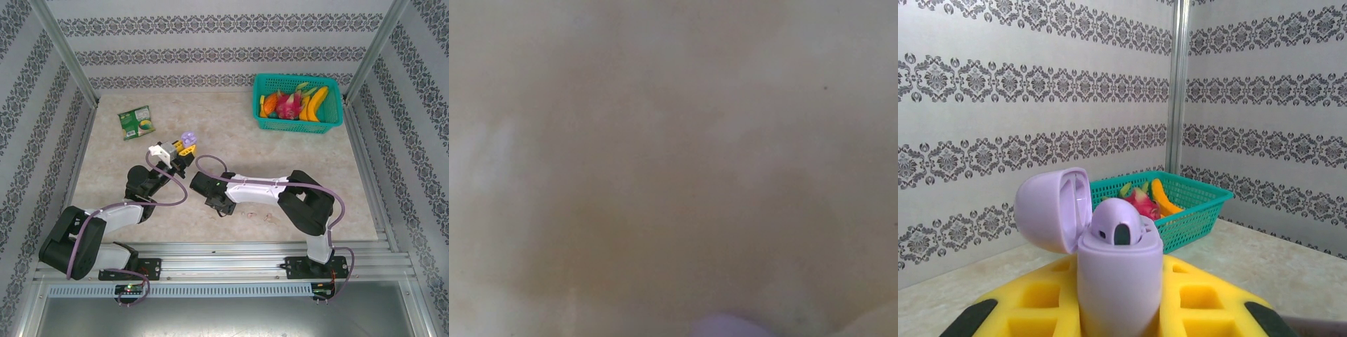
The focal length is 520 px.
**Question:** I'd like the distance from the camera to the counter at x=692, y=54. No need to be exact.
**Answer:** 9 cm.

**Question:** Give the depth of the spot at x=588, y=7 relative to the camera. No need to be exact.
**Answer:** It's about 9 cm away.

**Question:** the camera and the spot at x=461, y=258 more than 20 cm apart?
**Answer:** No

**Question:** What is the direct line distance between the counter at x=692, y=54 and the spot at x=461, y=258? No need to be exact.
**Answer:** Around 6 cm, point to point.

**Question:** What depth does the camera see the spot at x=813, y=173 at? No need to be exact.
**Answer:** 9 cm.

